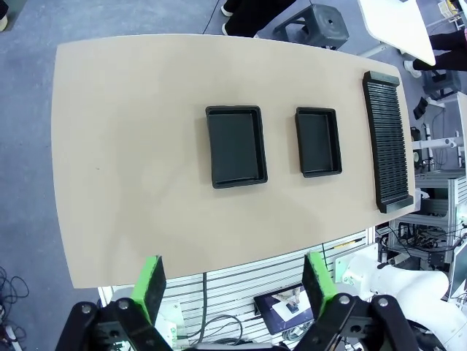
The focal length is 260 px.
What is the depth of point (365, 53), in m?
1.172
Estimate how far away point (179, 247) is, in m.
0.597
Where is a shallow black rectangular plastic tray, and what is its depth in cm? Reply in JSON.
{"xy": [234, 126], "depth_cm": 63.8}
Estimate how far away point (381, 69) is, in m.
0.826
